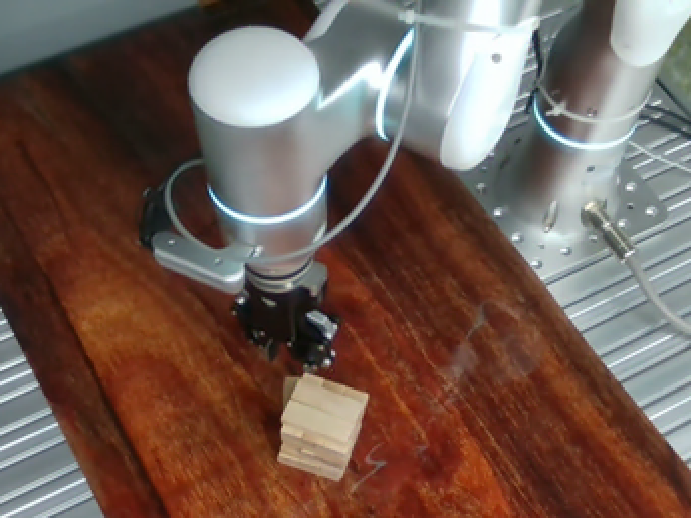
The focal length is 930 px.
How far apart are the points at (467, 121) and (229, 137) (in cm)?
18.0
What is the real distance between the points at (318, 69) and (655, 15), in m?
0.415
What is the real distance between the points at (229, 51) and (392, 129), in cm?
15.8
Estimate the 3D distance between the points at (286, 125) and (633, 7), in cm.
41.6
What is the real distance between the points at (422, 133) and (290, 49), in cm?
13.5
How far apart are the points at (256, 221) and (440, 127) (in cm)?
16.8
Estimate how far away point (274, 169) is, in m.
0.706
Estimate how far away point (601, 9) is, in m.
0.918
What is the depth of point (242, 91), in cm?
63.6
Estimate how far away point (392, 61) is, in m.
0.714
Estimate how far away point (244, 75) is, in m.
0.632
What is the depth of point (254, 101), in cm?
64.3
